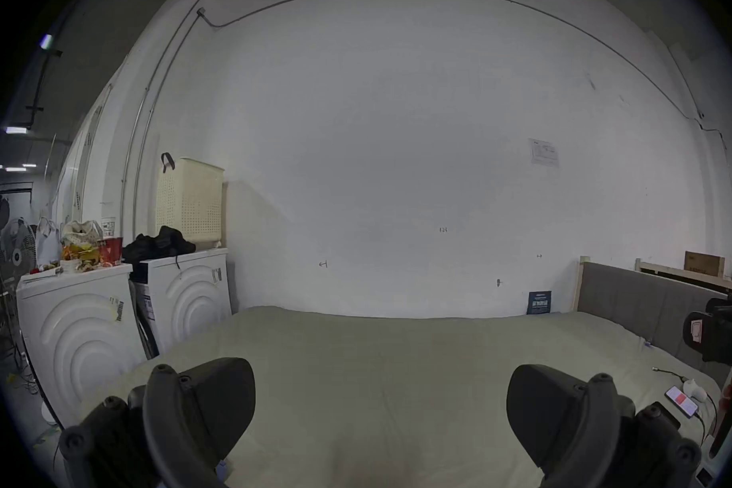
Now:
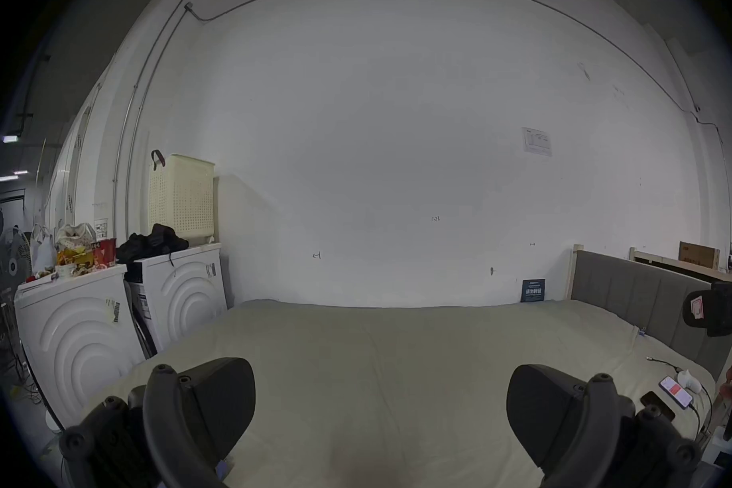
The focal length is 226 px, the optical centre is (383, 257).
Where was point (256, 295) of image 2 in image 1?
[262, 301]
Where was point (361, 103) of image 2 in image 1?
[370, 113]
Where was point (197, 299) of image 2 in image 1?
[202, 302]
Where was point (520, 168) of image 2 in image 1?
[526, 179]
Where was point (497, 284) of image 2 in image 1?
[504, 296]
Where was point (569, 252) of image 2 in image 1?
[576, 264]
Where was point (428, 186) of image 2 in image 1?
[436, 197]
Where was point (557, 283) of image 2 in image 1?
[564, 295]
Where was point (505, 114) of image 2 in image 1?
[512, 126]
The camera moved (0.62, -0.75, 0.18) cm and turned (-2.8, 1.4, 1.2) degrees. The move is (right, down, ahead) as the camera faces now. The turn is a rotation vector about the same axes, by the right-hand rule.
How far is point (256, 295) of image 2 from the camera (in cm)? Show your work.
Same point in image 1: (262, 301)
Lens distortion: too large to triangulate
Depth by eye ~ 126.9 cm
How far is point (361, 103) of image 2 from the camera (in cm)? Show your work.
Same point in image 1: (370, 113)
Lens distortion: too large to triangulate
Depth by eye ~ 107.3 cm
